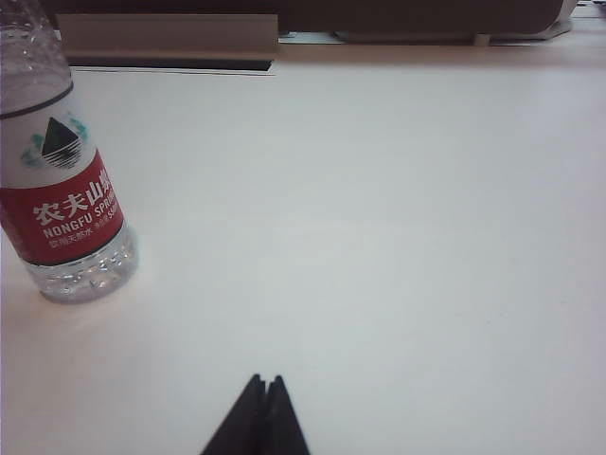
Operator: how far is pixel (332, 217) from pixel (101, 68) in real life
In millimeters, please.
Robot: 504
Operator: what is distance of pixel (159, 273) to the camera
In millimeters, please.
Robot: 296
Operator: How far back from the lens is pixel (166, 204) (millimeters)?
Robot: 361
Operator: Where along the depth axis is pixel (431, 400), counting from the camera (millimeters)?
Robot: 218
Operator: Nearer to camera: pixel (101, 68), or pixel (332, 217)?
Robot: pixel (332, 217)
